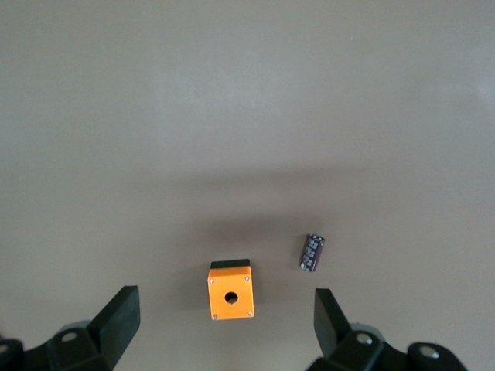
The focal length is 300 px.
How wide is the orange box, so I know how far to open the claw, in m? 0.072 meters
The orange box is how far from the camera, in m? 0.492 meters
